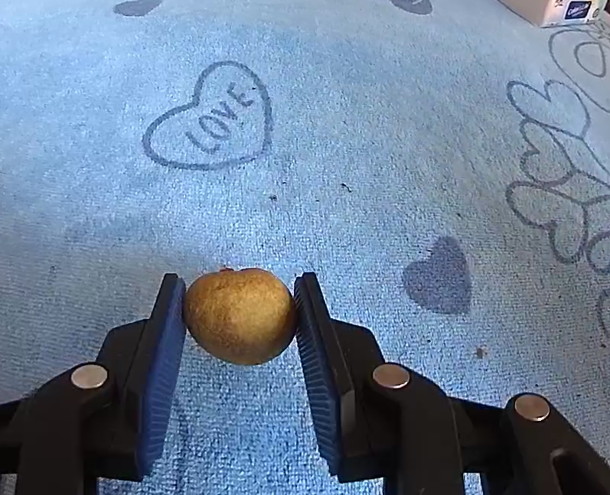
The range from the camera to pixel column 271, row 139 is 21.4 cm.
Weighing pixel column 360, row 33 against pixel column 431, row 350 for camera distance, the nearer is pixel column 431, row 350.
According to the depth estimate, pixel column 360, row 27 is 29.5 cm from the camera.
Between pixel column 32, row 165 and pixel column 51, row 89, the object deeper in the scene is pixel column 51, row 89.
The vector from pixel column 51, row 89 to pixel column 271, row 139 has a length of 11.8 cm.
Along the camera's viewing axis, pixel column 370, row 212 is 19.9 cm out.
